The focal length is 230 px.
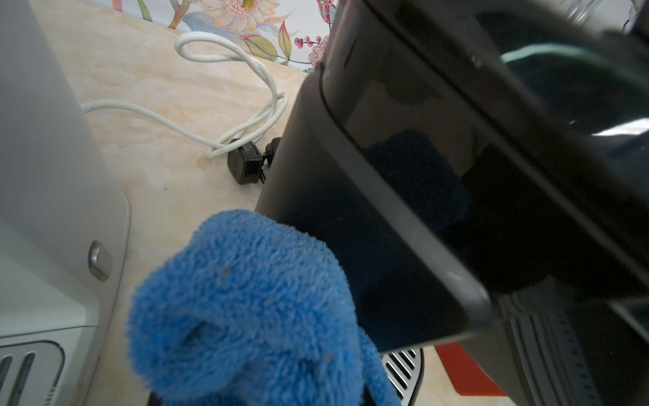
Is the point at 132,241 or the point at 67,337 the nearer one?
the point at 67,337

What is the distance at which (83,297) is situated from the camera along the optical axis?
138 millimetres

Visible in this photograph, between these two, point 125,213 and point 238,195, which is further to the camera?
point 238,195

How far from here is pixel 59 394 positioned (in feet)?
0.415

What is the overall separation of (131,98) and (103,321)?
0.772ft

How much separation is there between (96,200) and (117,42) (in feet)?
0.941

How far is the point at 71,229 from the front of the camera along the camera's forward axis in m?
0.121

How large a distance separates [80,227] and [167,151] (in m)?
0.146

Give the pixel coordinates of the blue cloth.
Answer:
[245,298]

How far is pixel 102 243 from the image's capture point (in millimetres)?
153

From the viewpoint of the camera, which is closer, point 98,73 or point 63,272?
point 63,272

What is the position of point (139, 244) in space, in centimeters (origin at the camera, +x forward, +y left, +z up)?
(19.9, 15.9, -3.8)

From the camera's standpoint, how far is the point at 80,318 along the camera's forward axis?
0.468 feet

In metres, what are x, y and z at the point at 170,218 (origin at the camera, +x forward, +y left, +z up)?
(0.220, 0.147, -0.018)

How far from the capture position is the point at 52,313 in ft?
0.440

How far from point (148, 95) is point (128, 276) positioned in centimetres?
21.3

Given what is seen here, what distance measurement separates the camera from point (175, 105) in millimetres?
292

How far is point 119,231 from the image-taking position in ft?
0.596
